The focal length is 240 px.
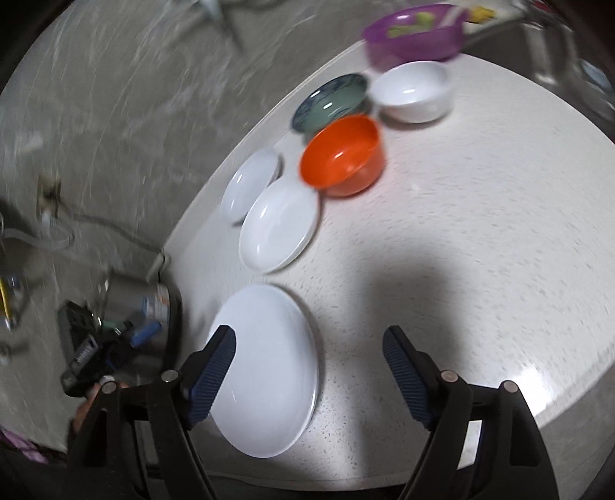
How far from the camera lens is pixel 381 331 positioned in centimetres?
20.5

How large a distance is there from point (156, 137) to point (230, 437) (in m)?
0.589

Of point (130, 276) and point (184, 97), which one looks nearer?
point (184, 97)

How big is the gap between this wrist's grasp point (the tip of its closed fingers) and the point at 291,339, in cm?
14.4

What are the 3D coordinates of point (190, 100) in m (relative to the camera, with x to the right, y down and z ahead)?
(-0.237, -0.335, 0.347)

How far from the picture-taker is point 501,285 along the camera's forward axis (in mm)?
142

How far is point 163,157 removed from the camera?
426 millimetres

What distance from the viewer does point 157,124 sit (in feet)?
1.174

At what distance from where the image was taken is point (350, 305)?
234 millimetres

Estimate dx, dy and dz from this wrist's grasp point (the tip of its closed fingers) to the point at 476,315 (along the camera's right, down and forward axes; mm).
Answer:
(134, 4, 20)

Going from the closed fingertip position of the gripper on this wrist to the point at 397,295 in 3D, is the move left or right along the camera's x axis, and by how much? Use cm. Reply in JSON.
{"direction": "right", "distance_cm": 8.2}

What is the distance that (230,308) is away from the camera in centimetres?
34.0

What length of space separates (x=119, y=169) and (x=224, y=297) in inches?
16.54

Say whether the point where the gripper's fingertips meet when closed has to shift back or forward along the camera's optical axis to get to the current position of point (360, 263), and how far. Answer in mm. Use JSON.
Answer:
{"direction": "forward", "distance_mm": 112}

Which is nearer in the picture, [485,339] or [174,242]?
[485,339]

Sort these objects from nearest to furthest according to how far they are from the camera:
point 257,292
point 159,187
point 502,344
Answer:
1. point 502,344
2. point 257,292
3. point 159,187

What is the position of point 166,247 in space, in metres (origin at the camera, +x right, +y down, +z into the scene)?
(-0.431, -0.055, 0.626)

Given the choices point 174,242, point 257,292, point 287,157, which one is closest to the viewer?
point 257,292

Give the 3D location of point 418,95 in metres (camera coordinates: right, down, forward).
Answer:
(0.151, -0.231, 0.232)

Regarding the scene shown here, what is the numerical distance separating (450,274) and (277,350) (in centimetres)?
20.8

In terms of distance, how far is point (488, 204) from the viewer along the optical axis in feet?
0.541

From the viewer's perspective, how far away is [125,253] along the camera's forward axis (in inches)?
23.48

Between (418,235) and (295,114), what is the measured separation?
334mm

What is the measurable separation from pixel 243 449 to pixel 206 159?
1.870ft

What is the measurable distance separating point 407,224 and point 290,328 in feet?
0.570

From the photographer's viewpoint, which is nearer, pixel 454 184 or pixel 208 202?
pixel 454 184

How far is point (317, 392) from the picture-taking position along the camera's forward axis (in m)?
0.220
